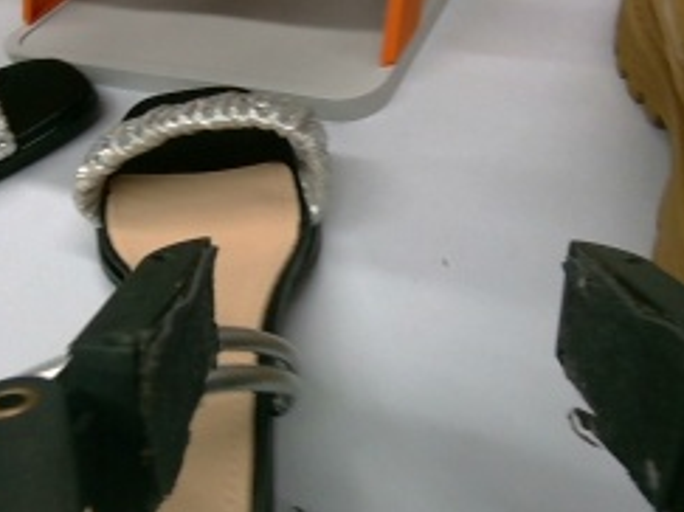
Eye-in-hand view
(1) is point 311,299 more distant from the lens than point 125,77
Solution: No
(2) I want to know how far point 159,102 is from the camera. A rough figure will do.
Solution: About 11 in
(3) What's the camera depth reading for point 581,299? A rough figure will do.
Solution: About 4 in
